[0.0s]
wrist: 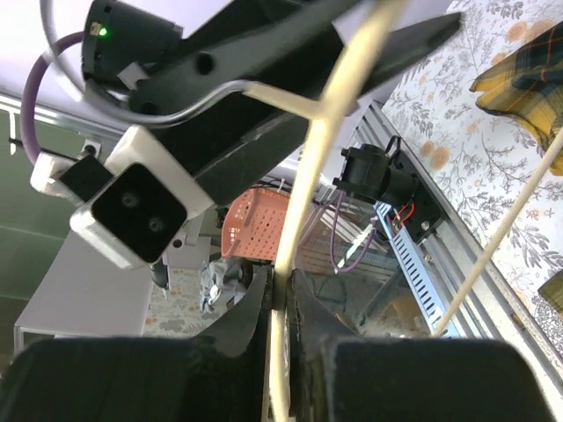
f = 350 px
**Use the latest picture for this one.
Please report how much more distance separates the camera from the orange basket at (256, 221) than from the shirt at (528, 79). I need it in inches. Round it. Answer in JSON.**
{"value_in": 22}

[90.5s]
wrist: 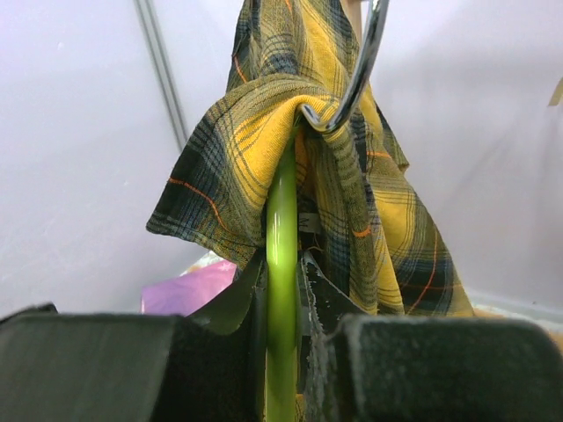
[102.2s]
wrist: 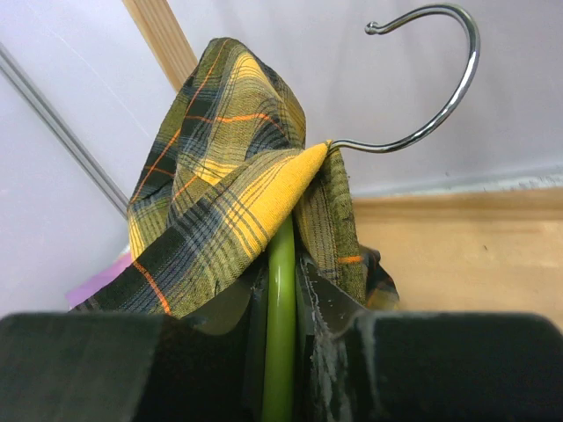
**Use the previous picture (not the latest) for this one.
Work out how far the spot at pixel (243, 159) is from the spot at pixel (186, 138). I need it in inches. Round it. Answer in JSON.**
{"value_in": 35}

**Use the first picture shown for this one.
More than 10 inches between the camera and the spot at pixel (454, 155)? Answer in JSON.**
{"value": true}

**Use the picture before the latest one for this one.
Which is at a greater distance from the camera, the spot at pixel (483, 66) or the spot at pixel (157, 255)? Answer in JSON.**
{"value": "spot at pixel (157, 255)"}

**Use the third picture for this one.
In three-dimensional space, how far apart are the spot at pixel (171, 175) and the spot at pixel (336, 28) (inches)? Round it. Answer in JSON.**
{"value_in": 16}

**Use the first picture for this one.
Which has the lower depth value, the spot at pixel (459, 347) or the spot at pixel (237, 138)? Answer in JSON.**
{"value": "spot at pixel (459, 347)"}

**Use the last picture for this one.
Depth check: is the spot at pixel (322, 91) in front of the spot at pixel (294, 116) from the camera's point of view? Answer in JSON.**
{"value": false}

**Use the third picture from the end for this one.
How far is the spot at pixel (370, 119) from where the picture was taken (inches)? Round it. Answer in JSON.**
{"value_in": 31}

